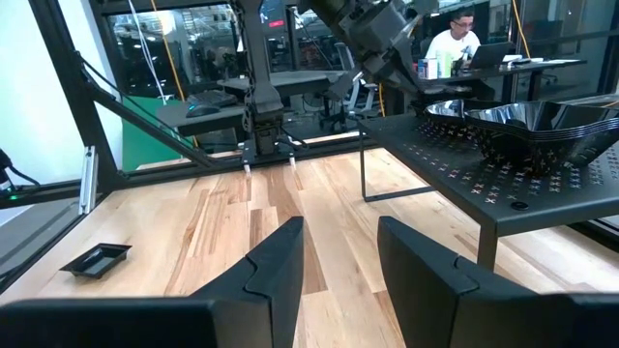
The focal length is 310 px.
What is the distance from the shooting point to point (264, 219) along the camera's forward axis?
0.504 meters

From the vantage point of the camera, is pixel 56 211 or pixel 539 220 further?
pixel 56 211

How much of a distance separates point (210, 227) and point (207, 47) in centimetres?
304.7

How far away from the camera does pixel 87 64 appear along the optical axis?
615 millimetres

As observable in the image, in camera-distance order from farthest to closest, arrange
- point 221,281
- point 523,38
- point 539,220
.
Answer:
point 523,38 > point 539,220 > point 221,281

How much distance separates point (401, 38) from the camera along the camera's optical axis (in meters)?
0.400

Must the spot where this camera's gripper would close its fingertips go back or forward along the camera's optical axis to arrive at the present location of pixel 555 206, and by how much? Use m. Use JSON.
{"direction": "forward", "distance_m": 0.083}

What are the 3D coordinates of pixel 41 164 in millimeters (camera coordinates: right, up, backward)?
(-1929, 87, -2158)

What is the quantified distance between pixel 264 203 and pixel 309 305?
0.881ft

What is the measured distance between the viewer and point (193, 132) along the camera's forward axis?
1.121 m

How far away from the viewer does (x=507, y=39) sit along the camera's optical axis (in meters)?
3.056

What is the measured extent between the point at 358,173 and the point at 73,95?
58.6 centimetres

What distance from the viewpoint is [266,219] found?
503mm

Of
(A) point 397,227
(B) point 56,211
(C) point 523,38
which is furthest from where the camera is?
(C) point 523,38

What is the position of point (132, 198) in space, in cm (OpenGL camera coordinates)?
(-38.6, -4.5, -64.9)

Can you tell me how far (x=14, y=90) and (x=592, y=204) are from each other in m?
2.879

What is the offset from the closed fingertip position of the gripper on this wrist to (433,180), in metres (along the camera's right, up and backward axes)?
(0.086, 0.016, -0.153)

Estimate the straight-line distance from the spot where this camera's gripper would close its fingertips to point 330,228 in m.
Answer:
0.356

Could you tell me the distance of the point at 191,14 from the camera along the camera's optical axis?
2.950 meters

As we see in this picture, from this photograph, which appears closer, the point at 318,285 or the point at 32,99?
the point at 318,285

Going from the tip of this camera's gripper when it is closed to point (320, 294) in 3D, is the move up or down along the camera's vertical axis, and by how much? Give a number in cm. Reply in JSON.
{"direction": "down", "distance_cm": 10.7}

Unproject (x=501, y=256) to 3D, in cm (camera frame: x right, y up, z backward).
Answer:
(21.3, -9.2, -36.3)

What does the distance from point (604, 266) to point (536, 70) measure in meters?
3.087

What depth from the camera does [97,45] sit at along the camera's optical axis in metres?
2.517

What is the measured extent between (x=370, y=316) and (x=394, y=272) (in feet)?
0.785

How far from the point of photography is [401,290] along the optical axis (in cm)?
8.4

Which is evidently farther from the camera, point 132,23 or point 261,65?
point 132,23
